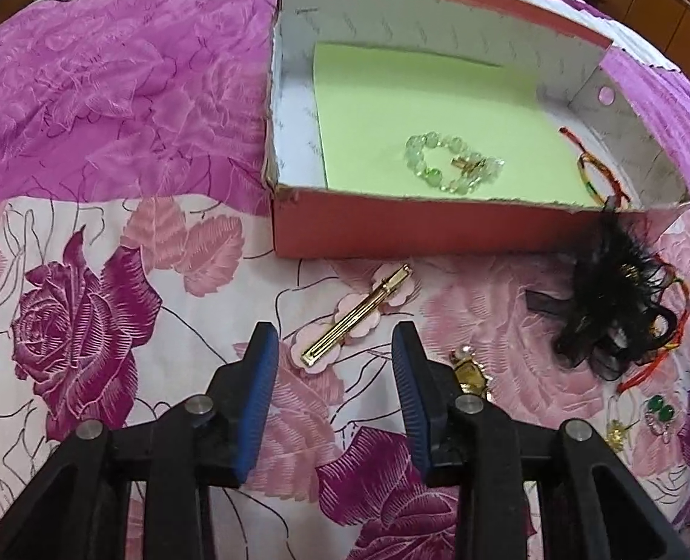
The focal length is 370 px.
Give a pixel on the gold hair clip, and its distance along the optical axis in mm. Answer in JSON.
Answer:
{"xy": [356, 316], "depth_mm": 152}

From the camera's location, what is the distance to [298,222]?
0.14m

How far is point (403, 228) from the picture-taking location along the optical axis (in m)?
0.15

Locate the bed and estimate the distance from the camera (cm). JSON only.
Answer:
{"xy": [94, 148], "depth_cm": 18.3}

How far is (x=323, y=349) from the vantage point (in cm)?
14.5

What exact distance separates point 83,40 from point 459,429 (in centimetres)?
42.9

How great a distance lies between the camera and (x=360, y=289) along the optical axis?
0.16m

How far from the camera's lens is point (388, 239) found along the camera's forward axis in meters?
0.15

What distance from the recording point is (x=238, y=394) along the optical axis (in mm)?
84

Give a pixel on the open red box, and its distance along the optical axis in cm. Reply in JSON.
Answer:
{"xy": [422, 226], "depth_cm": 14.7}

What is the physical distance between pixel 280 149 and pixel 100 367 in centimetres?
14.6

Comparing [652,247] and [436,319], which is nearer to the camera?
[436,319]

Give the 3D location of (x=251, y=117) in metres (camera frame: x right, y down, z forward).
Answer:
(-0.056, -0.097, 0.203)

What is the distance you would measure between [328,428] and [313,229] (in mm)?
77

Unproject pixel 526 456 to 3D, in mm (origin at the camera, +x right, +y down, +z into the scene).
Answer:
(38, 38, 65)

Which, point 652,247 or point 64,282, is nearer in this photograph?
point 64,282

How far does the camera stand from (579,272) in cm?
17.7

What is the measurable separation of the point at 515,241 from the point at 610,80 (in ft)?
0.71

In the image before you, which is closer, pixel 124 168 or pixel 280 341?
pixel 280 341

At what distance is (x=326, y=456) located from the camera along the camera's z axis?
0.412 ft
